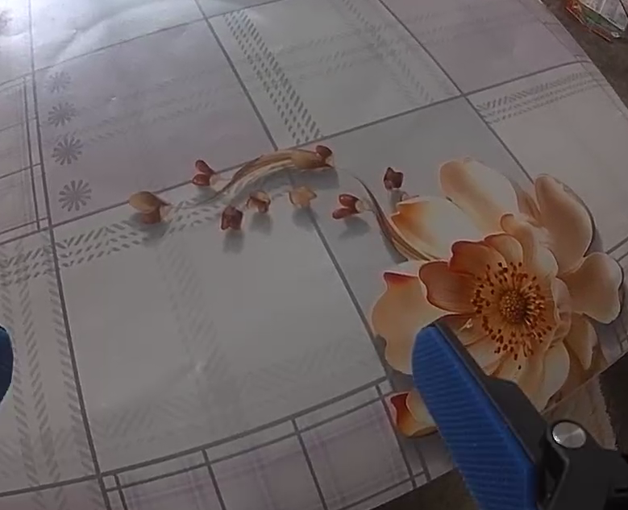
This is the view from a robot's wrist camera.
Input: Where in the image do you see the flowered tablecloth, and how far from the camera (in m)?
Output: x=143, y=103, 0.21 m
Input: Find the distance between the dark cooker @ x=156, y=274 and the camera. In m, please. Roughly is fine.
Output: I'd need a view that shows the dark cooker, and this one doesn't.
